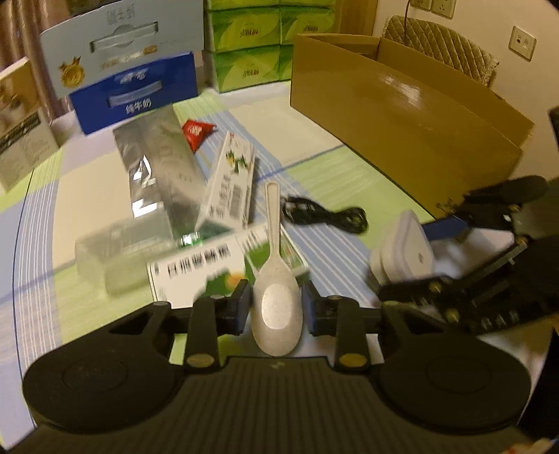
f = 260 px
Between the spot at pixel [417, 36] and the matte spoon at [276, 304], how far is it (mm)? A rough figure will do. Estimated: 951 millimetres.
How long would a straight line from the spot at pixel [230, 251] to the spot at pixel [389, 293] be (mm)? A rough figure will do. Roughly 120 millimetres.
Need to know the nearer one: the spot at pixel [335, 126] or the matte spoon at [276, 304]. The matte spoon at [276, 304], by the look of it.
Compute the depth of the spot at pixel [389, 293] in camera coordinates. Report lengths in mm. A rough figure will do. Roughly 164 millimetres from the viewpoint.
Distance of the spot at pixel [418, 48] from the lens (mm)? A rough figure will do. The spot at pixel [418, 48] sits about 638 millimetres away.
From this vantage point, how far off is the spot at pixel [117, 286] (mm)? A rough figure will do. Maybe 198 millimetres.
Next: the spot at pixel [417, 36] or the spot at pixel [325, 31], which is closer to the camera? The spot at pixel [325, 31].
